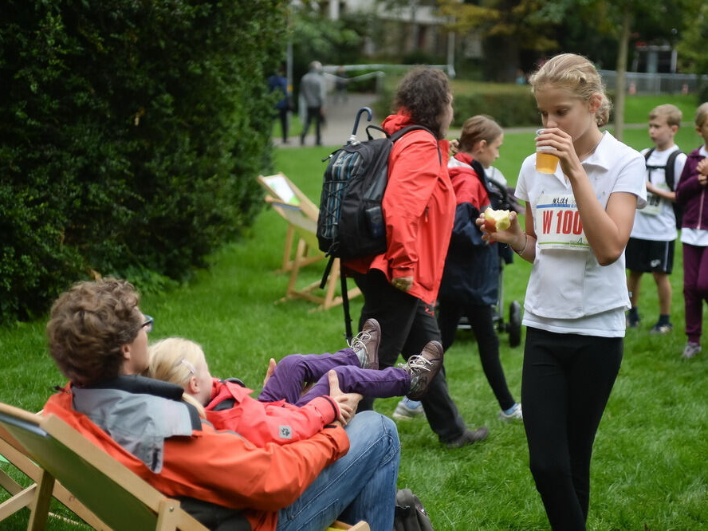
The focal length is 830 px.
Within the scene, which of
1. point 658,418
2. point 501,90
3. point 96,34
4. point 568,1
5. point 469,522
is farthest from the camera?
point 501,90

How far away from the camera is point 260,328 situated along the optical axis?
23.4 feet

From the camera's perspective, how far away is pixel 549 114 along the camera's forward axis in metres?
2.89

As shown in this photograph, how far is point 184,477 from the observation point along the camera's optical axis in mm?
2531

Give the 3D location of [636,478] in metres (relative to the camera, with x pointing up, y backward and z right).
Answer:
(-1.13, -4.36, 1.49)

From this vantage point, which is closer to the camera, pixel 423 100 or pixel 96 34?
pixel 423 100

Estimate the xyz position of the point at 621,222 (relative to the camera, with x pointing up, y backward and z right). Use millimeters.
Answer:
(145, -2804, 909)

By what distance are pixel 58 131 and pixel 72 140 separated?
14cm

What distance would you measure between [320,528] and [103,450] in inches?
35.5

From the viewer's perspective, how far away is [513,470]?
4.44m

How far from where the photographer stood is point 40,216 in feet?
20.5

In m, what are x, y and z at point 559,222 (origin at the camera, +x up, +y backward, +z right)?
(0.15, -2.94, 0.73)

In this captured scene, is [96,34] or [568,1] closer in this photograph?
[96,34]

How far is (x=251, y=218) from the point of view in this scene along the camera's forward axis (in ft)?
36.4

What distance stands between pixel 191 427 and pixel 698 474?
306cm

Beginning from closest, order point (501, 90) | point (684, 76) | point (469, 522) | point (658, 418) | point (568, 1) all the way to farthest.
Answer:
point (469, 522)
point (658, 418)
point (568, 1)
point (501, 90)
point (684, 76)

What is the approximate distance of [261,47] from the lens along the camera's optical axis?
336 inches

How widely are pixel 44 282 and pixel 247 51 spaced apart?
10.3 ft

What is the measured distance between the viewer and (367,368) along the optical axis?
3.64 metres

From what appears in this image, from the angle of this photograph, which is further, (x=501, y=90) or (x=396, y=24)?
(x=396, y=24)

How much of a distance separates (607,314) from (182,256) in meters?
5.93

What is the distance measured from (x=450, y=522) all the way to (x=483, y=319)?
169cm

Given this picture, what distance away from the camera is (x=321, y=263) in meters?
10.2
